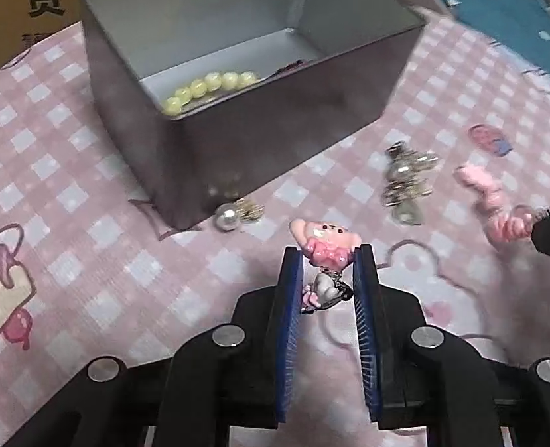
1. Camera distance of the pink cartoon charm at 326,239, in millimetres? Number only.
132
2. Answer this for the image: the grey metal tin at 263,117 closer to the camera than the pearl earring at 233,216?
Yes
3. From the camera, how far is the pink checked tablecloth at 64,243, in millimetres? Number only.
161
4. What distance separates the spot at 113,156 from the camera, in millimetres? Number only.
187
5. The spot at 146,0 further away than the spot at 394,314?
Yes
